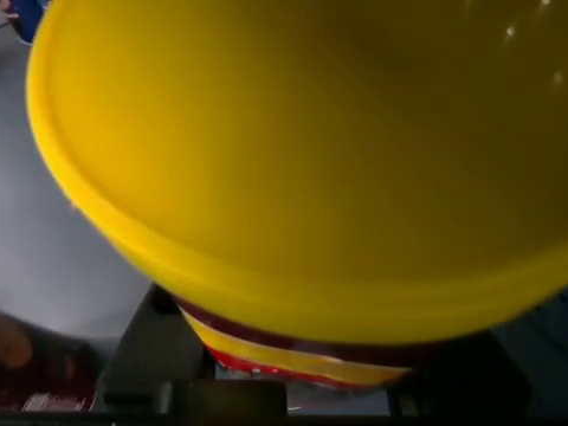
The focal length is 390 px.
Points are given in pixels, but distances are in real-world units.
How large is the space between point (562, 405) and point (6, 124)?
46.1 centimetres

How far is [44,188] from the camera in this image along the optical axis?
0.301 m

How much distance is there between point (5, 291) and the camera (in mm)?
255

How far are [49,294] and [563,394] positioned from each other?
1.058ft

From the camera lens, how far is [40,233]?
0.918 feet

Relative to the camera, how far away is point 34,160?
0.316 metres

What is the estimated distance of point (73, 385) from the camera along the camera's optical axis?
0.572 ft

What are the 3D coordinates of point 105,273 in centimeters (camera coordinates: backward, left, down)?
(-26.3, 12.4, 4.3)

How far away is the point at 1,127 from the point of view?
0.335 metres

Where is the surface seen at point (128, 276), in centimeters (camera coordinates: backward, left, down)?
(-26.3, 10.8, 4.4)

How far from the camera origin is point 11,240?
276 mm

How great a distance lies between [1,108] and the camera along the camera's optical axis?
1.138 feet

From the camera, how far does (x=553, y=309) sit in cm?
23.1

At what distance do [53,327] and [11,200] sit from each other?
0.119 meters

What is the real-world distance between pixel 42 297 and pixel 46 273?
17 millimetres

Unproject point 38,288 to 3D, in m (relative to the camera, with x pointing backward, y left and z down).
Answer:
(-0.257, 0.169, 0.052)
